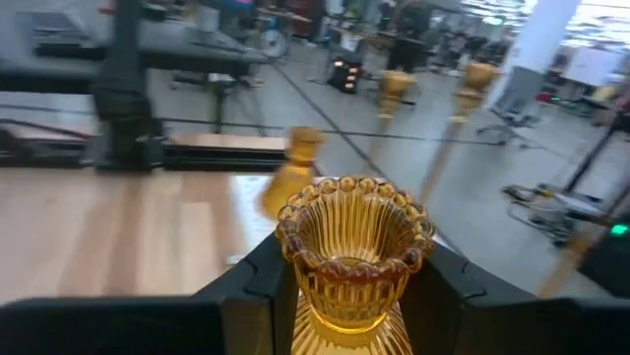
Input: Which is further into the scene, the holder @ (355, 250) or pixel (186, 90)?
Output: That's pixel (186, 90).
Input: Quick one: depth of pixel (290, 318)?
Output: Close to 8.4 centimetres.
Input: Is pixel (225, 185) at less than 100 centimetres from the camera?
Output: Yes.
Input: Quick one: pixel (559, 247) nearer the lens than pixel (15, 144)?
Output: No.
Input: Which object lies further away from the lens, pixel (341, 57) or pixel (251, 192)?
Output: Pixel (341, 57) is farther.
